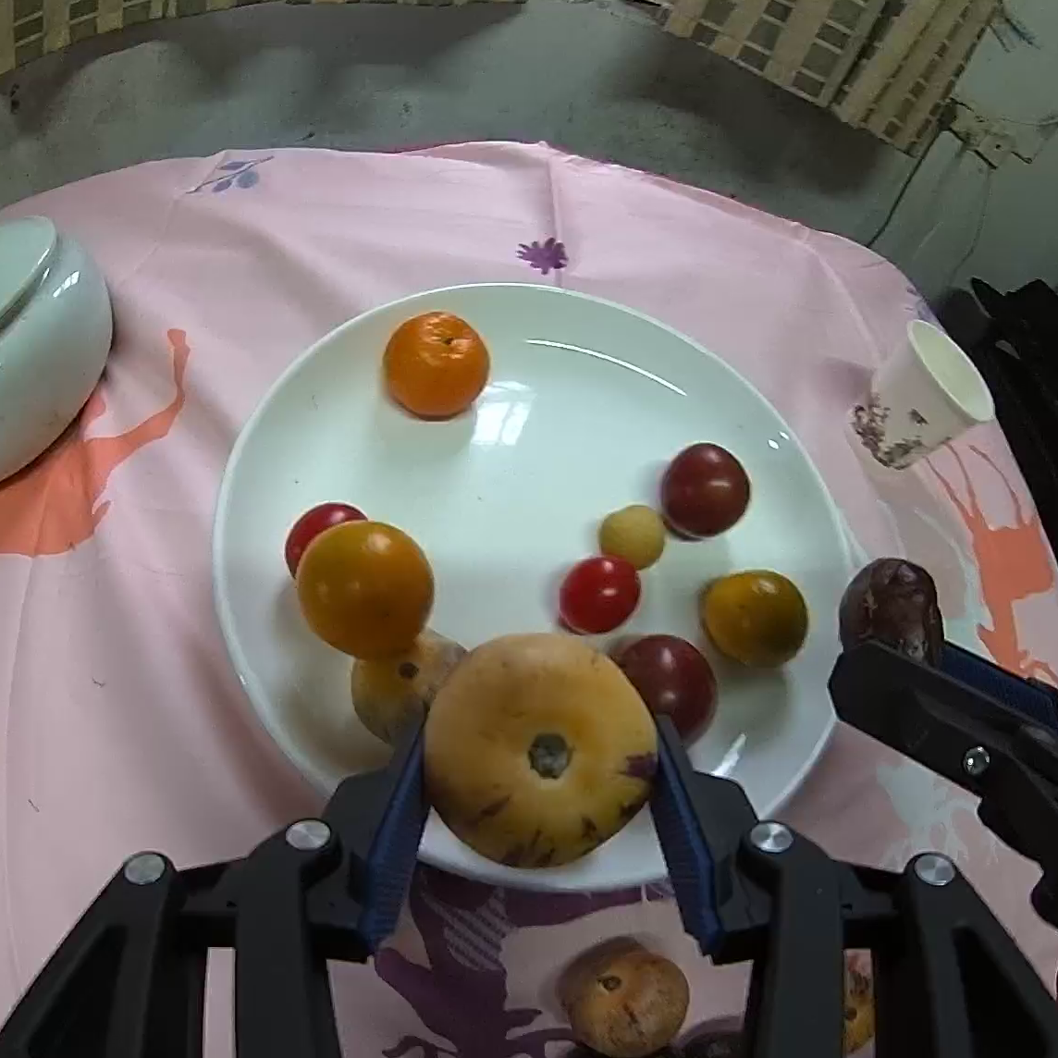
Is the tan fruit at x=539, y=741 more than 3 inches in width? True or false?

False

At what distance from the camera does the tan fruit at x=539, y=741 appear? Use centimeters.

About 9.6 centimeters from the camera.

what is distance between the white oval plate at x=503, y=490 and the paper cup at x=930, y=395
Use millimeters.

Roughly 236 millimeters.

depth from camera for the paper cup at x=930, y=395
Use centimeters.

Looks like 24.1 centimeters.

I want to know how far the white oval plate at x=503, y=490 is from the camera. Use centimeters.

Looks like 23.3 centimeters.

